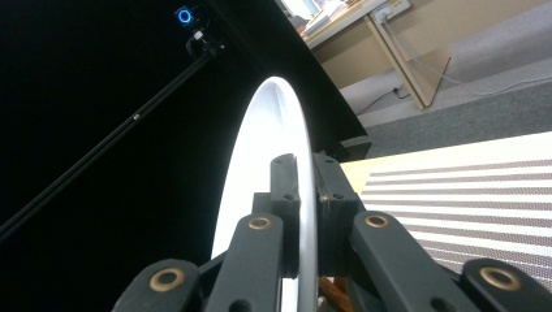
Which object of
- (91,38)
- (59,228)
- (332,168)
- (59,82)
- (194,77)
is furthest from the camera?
(194,77)

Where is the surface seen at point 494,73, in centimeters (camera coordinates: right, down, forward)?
(119.8, -46.1, 153.5)

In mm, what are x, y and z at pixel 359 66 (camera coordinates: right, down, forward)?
(526, -565, 1756)

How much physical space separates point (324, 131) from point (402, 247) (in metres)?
1.721

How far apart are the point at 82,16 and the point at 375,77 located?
222.1 centimetres

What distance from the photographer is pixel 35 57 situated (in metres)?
1.069

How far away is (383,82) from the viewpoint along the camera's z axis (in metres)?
2.384

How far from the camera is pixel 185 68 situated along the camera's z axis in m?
1.416

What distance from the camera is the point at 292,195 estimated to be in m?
0.085

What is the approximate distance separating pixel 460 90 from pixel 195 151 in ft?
5.004

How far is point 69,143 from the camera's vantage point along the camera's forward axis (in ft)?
3.590

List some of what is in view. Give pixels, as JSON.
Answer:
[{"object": "plate", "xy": [261, 150]}]

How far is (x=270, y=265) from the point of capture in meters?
0.060

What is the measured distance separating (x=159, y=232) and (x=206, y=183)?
0.995 ft

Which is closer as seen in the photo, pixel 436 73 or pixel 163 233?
pixel 163 233

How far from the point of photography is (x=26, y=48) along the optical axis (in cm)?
105.5

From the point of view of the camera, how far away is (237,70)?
5.081ft

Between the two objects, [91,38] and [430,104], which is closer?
[91,38]
